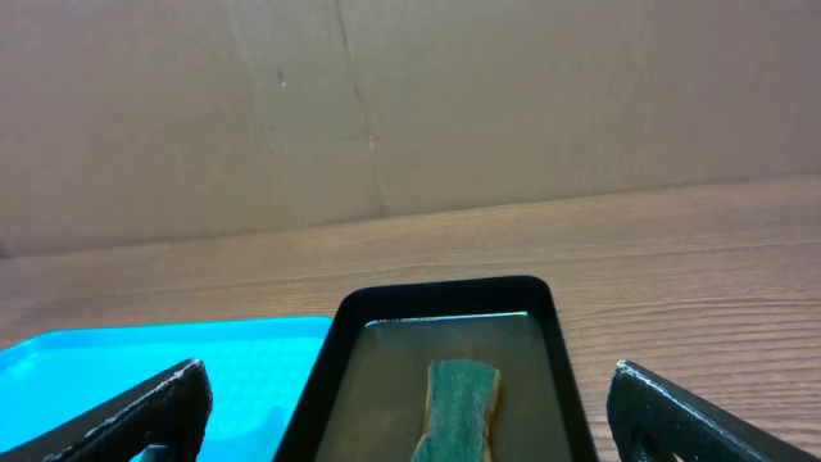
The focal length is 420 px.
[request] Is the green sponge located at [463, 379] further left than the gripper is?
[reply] no
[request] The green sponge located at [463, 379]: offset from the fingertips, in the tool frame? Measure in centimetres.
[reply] 3.9 to the right, 14.6 down, 15.0 forward
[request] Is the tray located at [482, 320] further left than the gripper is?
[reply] no
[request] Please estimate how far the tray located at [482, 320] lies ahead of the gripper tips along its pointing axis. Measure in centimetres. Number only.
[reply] 24.6
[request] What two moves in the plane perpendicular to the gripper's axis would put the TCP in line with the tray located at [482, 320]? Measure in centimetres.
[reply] 6.9 to the right, 16.6 down
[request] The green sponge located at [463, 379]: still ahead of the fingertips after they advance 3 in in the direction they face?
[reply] yes
